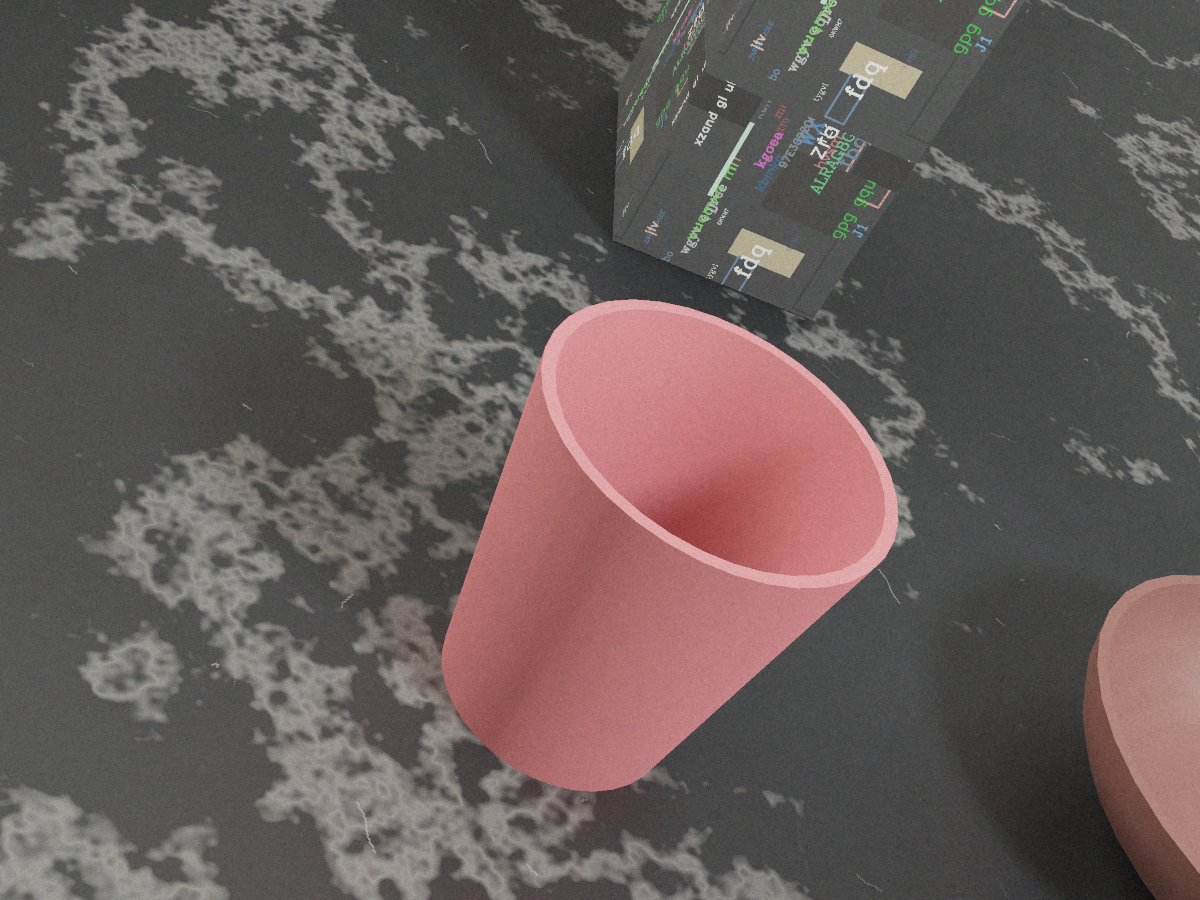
Q1. What distance separates the cup at [622, 599] from the camera?
A1. 34.2 cm

Q2. Camera-to-pixel [1022, 1] range?
A2. 50.0 cm

Q3. Work out whether pixel [411, 69] or pixel [1053, 175] is the more distant one.
A3. pixel [1053, 175]

Q4. For this image, determine the depth of pixel [1182, 711].
A4. 49.3 cm

Q5. What's the distance from my viewpoint to pixel [461, 50]?
A5. 59.8 cm

Q6. What depth would a depth sensor at the camera report for pixel [932, 307]?
A6. 61.3 cm

Q7. Find the distance between the cup at [622, 599] and pixel [660, 62].
A7. 28.0 cm

Q8. So is pixel [660, 62] further from the camera than 30 cm, would you say?
A8. yes

